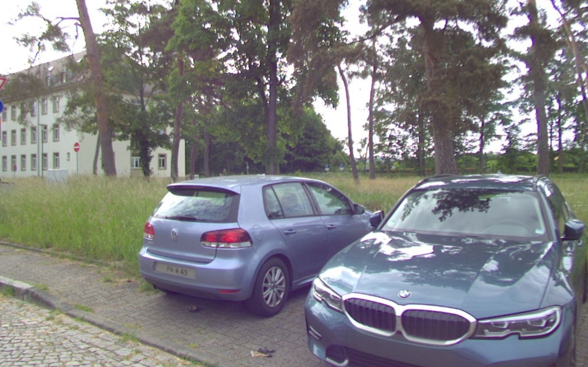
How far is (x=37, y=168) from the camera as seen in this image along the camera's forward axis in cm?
5926

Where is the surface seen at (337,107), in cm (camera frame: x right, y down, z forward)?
(210, -362, 2312)

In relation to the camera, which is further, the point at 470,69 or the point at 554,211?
the point at 470,69

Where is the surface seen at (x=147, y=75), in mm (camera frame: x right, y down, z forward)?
(-9439, -6783, 29449)

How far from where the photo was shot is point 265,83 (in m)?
26.7

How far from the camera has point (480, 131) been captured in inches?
444

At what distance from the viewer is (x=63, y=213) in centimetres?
890

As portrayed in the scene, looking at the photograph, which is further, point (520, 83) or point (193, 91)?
point (193, 91)

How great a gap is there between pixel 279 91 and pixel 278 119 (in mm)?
1916

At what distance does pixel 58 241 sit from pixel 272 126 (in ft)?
54.6

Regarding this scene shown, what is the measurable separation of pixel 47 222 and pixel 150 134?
20820 millimetres

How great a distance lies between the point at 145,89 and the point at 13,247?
24171 millimetres

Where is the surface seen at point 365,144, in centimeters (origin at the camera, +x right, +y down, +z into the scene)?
(783, -427, 5275)

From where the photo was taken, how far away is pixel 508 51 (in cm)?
1090

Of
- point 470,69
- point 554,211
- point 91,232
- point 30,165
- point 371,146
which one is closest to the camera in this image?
point 554,211

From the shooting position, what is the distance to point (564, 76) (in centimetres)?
4802

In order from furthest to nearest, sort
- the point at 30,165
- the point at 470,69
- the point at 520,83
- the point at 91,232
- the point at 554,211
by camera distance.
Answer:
the point at 30,165 → the point at 520,83 → the point at 470,69 → the point at 91,232 → the point at 554,211

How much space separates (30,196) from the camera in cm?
965

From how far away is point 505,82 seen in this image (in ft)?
32.2

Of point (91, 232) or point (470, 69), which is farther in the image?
point (470, 69)

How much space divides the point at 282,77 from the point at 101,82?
31.5 ft

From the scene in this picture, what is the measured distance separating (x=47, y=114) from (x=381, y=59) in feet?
195

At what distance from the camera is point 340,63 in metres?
8.34
